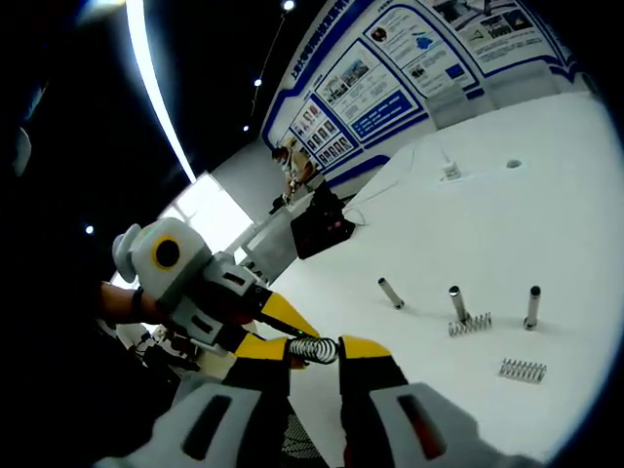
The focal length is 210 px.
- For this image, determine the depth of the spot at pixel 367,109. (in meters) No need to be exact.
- The scene depth at the spot at pixel 367,109 is 2.1 m.
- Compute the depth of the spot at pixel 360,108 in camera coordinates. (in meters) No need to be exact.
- Measured from the camera, the spot at pixel 360,108 is 2.2 m away.
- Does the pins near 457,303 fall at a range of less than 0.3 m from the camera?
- yes
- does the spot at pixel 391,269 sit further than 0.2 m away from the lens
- yes
